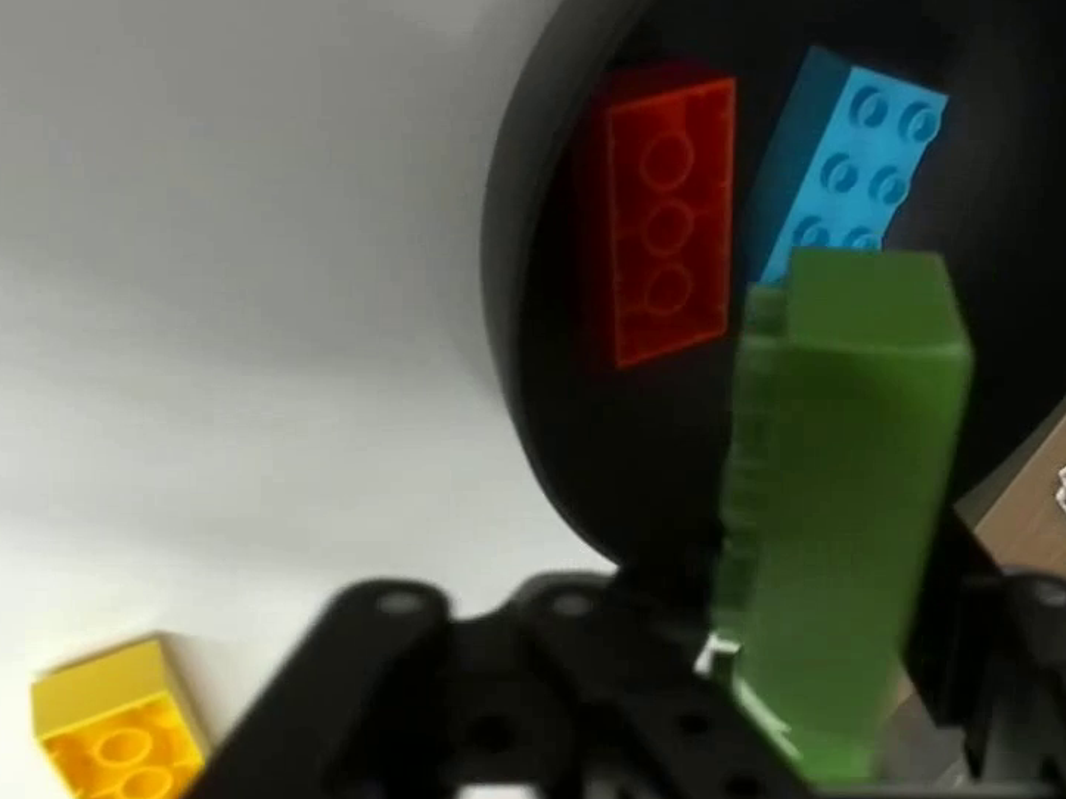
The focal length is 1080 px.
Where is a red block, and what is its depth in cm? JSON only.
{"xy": [670, 224], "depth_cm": 23.7}
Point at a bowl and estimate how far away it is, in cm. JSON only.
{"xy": [1049, 189], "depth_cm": 25.7}
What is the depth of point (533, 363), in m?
0.249
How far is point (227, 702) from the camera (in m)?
0.289
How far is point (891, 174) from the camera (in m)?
0.242
